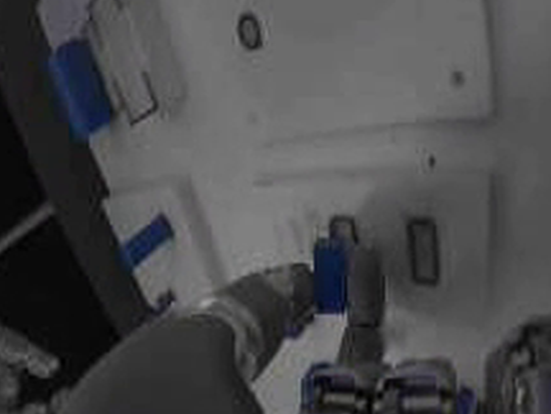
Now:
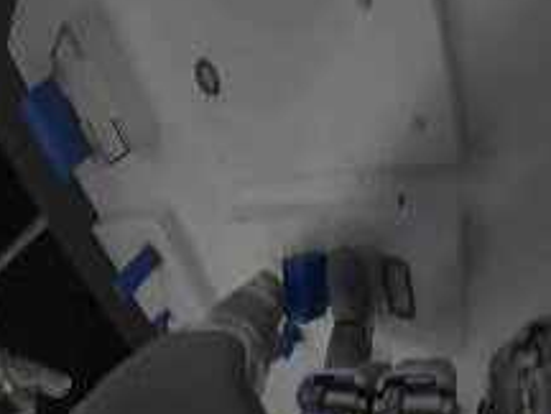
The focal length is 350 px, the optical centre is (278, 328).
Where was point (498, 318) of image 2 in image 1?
[520, 290]
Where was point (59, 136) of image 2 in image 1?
[81, 97]
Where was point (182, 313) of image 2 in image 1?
[188, 289]
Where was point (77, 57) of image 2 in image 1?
[116, 7]
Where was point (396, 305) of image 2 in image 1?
[419, 271]
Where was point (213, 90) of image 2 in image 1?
[253, 45]
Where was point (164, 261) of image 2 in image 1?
[175, 234]
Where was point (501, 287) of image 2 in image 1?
[524, 256]
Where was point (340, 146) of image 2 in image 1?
[378, 102]
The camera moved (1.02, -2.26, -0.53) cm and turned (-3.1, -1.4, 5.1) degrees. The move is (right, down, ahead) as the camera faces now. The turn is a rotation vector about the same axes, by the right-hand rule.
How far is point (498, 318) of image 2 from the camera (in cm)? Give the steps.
Match in image 1: (520, 290)
Lens distortion: too large to triangulate
Depth ≈ 11.4 cm
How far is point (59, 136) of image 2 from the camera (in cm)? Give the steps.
Match in image 1: (81, 97)
Lens distortion: too large to triangulate
Depth ≈ 20.9 cm
